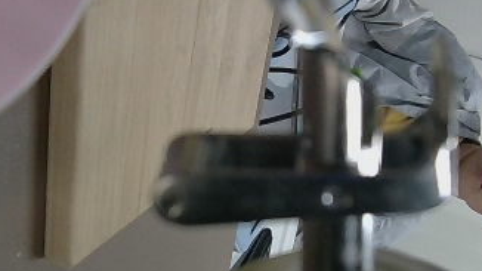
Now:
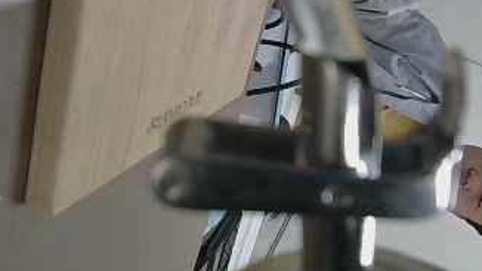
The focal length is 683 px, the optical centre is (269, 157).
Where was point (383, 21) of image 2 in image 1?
[398, 32]
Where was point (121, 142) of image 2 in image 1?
[134, 189]
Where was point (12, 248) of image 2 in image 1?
out of view
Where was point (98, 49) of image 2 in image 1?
[100, 104]
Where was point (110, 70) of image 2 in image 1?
[114, 122]
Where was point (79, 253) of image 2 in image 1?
out of view
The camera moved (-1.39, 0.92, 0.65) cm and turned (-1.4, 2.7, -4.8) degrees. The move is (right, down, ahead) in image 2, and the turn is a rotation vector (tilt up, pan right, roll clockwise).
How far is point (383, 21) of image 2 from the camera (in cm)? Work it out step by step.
Same point in image 1: (398, 32)
Lens distortion: small
Corrected for the turn = (398, 32) rotated by (1.4, -2.7, 4.8) degrees = (376, 26)
Parallax in x = 376 - 383 = -7 px, too small to triangulate
Depth ≈ 154.4 cm
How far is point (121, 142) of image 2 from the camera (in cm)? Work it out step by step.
Same point in image 1: (134, 189)
Lens distortion: small
Corrected for the turn = (134, 189) rotated by (1.4, -2.7, 4.8) degrees = (99, 160)
Parallax in x = 99 - 121 = -22 px
Pixels from centre = 99 - 269 = -170 px
Depth = (focal length · move right - pixels from centre · move ahead) / parallax = (683 · (-1.39) - (-170) · 0.65) / (-22) = (-949.37 - (-110.5)) / (-22) = -838.87 / (-22) = 38.1 cm
